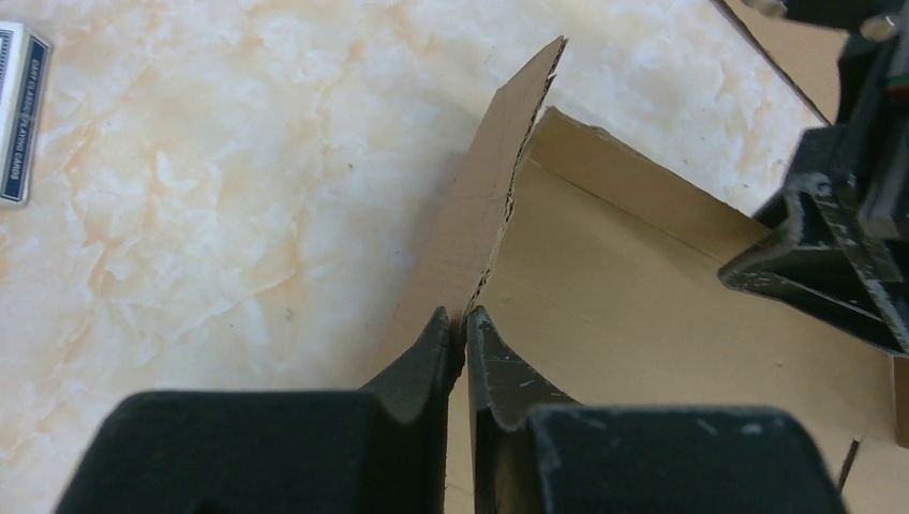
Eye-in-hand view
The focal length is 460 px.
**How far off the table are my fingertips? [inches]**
4.2 inches.

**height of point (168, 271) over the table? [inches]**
0.0 inches.

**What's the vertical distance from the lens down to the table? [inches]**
10.1 inches.

